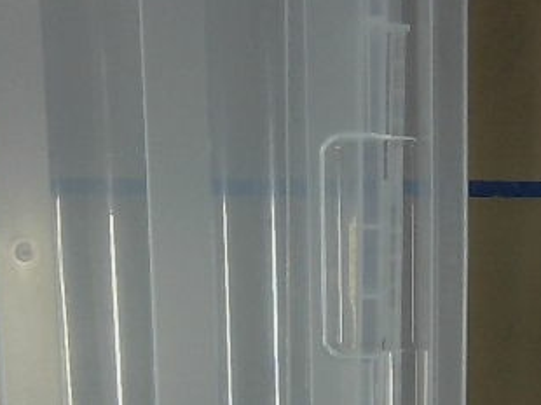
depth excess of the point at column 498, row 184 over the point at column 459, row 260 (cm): 17.5
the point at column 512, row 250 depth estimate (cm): 48.2
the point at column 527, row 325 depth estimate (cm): 48.4
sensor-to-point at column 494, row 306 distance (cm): 48.5
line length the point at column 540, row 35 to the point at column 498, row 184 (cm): 8.9
